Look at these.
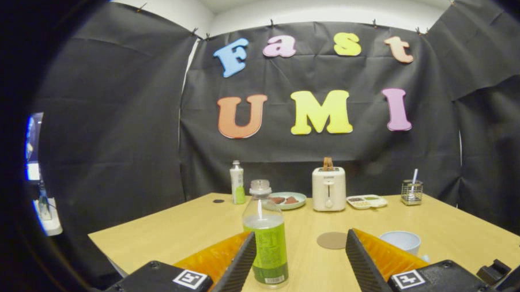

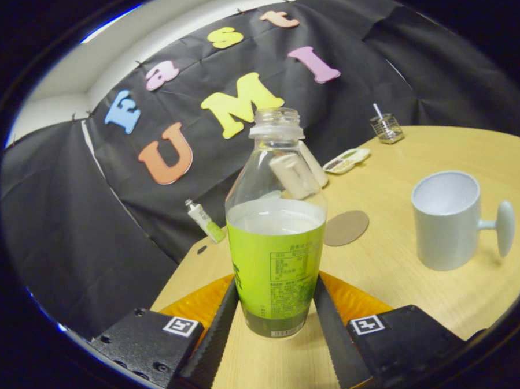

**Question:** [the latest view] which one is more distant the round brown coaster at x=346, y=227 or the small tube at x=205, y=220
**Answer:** The small tube.

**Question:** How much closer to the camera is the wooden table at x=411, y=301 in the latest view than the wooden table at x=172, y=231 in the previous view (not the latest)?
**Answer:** 13.3 inches.

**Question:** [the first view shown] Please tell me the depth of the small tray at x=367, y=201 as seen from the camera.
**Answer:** About 23.4 inches.

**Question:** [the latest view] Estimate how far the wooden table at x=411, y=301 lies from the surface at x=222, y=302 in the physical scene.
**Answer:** About 7.1 inches.

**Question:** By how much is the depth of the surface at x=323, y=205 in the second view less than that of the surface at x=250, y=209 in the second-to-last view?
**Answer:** 5.5 inches.

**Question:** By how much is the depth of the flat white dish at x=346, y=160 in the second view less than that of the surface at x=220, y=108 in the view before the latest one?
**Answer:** 19.4 inches.

